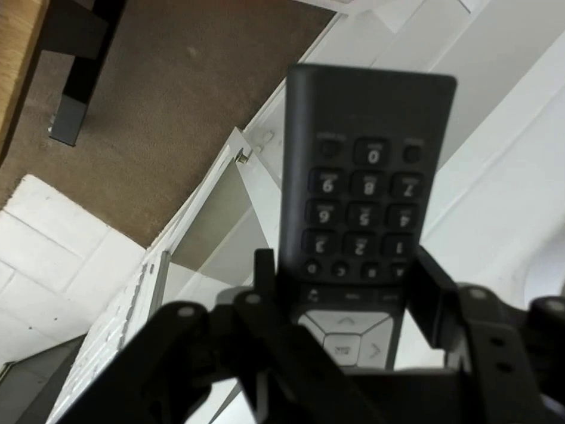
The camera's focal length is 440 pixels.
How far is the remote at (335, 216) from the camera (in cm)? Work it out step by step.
True size: about 4.5 cm
Endpoints: (281, 212), (422, 223)
Apparent size = sqrt((422 - 281)^2 + (223 - 212)^2) = 141 px
Distance = focal length * true size / apparent size = 440 * 4.5 / 141 = 14.0 cm
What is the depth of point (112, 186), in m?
1.463
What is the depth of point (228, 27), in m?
1.366
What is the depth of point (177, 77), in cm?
138.7
